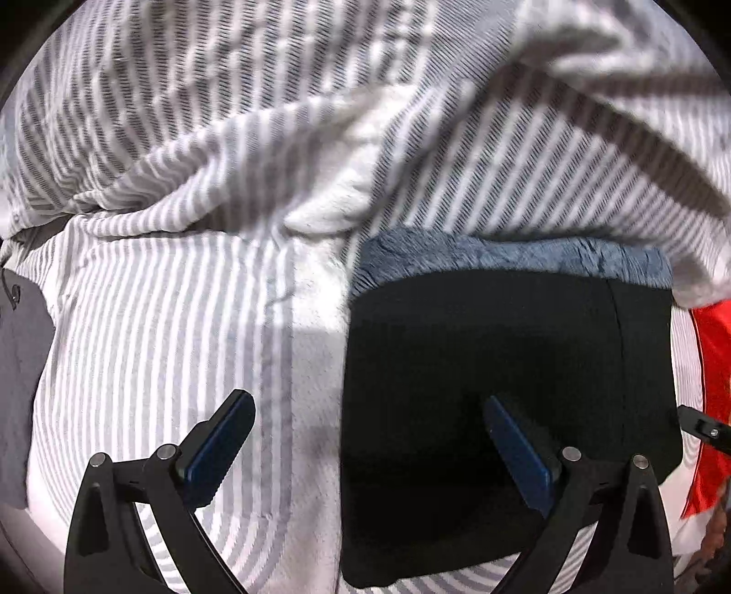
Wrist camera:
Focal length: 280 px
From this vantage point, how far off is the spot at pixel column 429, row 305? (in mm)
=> 176 mm
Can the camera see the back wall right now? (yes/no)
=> no
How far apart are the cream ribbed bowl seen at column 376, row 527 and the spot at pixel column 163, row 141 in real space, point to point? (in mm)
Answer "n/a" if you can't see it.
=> n/a
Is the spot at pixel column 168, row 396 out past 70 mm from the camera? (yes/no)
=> yes
